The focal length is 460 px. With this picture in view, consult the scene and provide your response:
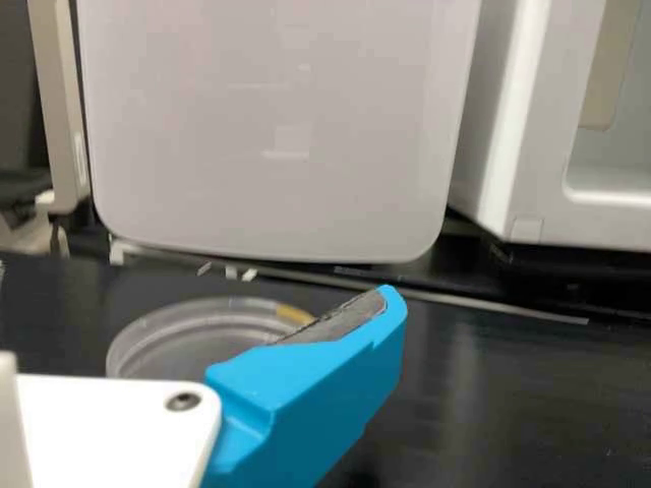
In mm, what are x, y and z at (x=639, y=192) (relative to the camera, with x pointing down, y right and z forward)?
(-36, 222, 325)

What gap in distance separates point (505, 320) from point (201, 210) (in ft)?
0.759

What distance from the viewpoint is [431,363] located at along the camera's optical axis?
23.8cm

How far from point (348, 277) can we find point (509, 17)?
0.215m

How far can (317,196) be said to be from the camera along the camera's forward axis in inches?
13.51

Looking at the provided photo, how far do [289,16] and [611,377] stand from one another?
0.285m

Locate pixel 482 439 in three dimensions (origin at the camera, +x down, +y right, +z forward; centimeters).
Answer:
(8.1, 6.5, 18.9)

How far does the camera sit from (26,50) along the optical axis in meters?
0.398

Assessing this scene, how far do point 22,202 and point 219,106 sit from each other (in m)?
0.273

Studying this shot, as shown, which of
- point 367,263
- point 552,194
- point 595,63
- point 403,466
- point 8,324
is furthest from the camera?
point 595,63

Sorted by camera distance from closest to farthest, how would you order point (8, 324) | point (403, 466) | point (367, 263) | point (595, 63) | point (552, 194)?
point (403, 466) < point (8, 324) < point (552, 194) < point (367, 263) < point (595, 63)

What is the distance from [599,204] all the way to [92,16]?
1.182ft

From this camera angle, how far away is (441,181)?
333 mm

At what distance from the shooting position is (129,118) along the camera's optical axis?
13.16 inches

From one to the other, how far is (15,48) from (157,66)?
17.4 cm

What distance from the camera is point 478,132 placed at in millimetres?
358

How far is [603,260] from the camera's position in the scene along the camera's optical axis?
1.042 feet

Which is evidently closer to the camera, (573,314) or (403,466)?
(403,466)

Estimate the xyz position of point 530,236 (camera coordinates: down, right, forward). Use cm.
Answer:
(-0.5, 14.0, 31.4)

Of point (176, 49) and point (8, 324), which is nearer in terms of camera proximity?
point (8, 324)

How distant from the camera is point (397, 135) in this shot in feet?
1.057

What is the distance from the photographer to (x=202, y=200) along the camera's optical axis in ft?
1.162

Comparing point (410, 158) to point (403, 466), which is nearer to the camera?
point (403, 466)
